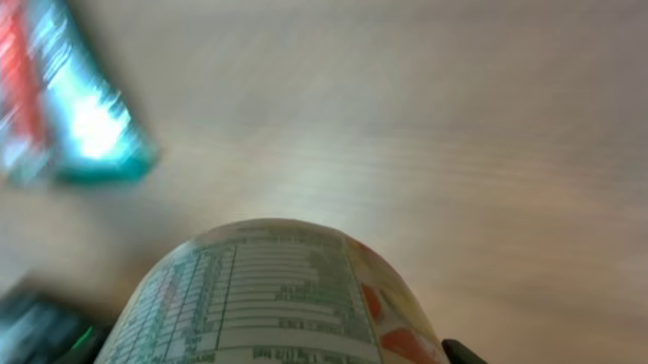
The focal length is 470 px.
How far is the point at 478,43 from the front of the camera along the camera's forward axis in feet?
0.559

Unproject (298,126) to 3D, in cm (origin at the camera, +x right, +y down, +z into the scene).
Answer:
(-1.3, -2.6, 22.3)

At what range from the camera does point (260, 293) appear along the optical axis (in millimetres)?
71

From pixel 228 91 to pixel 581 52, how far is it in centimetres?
14.6

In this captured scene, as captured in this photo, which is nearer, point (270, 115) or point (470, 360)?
point (470, 360)

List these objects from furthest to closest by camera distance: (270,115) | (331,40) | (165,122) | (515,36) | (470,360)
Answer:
1. (165,122)
2. (270,115)
3. (331,40)
4. (515,36)
5. (470,360)

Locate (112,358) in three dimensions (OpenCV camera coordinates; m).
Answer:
(-0.033, 0.028, 0.068)

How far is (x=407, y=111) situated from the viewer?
197mm

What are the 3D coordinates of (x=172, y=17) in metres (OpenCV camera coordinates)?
(-0.071, -0.077, 0.213)

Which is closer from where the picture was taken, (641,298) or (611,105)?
(611,105)

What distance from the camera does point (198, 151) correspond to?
26.3 centimetres

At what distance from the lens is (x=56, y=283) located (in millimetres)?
495

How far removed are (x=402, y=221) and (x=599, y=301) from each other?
0.090 metres

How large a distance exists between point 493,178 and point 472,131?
2.3 cm

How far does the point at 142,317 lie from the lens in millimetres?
74

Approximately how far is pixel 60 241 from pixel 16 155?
14.0 centimetres

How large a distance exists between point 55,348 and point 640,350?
0.464 m

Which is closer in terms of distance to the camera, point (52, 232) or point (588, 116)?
point (588, 116)

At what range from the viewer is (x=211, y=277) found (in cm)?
7.5

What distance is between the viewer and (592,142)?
0.576 feet

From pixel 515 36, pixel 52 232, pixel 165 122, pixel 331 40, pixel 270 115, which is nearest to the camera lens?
pixel 515 36

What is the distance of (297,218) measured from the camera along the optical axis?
26.3cm

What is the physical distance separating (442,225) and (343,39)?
98 mm
